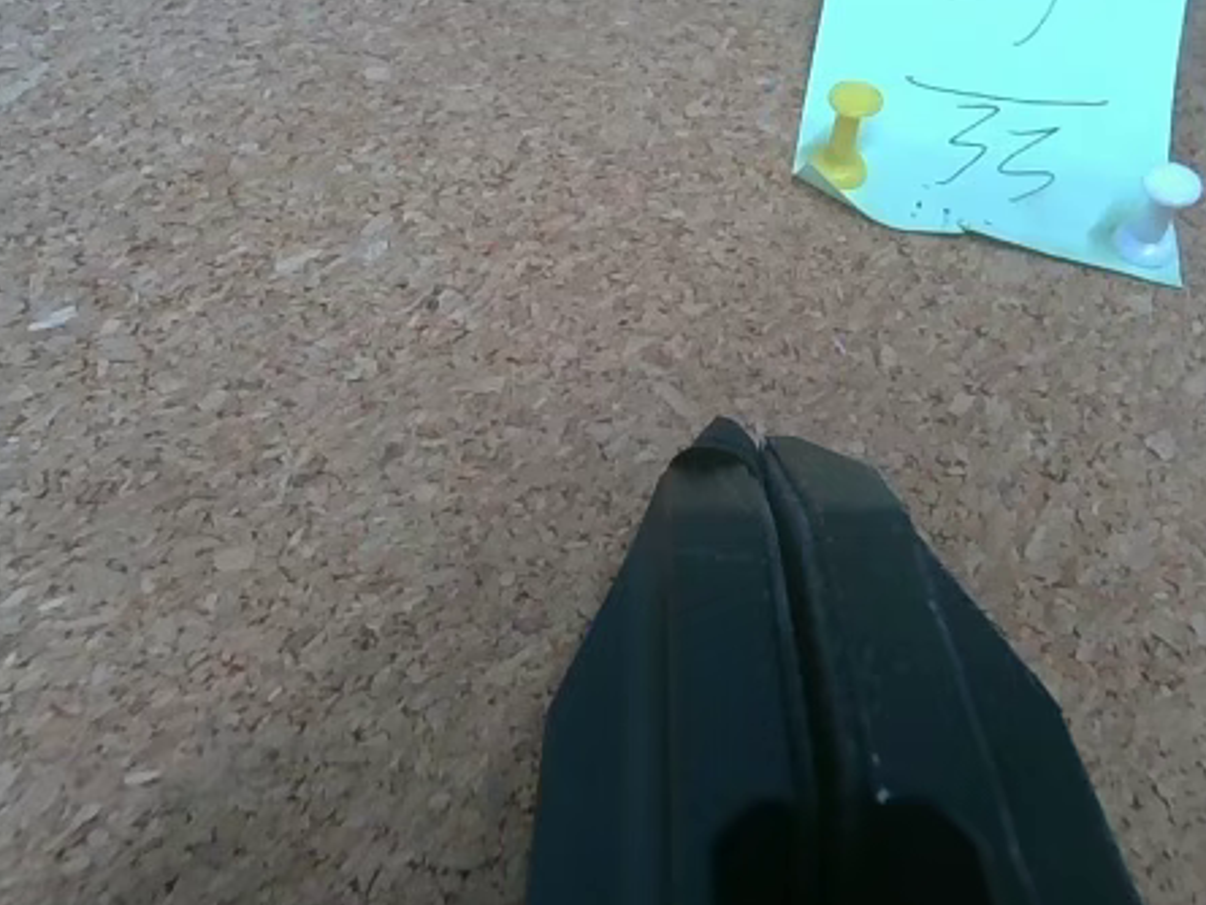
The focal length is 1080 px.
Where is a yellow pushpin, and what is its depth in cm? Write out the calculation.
Position in the image: (855, 101)
Edges: (835, 188), (859, 82)
Apparent size = sqrt((859 - 835)**2 + (188 - 82)**2) = 109 px
True size ~ 1.3 cm
Depth = focal length * true size / apparent size = 1080 * 1.3 / 109 = 12.9 cm
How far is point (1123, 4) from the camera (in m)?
0.149
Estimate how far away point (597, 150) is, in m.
0.137
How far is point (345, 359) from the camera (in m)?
0.112
